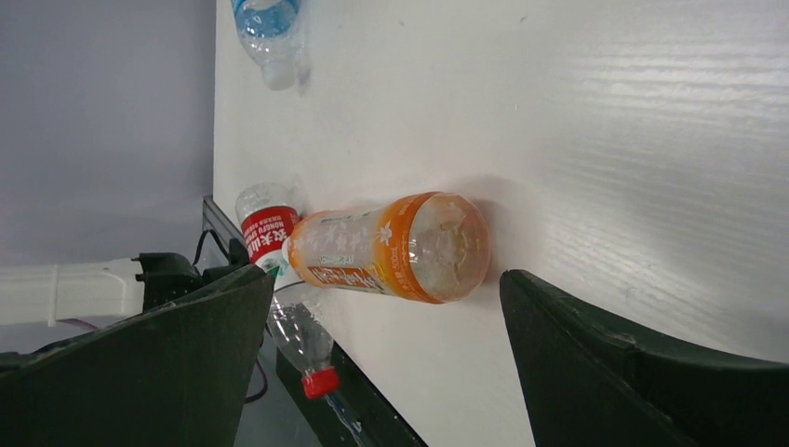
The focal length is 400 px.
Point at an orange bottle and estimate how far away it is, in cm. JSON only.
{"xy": [407, 249], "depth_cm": 21.4}
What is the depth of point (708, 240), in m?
0.160
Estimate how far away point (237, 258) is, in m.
0.624
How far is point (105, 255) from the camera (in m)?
0.735
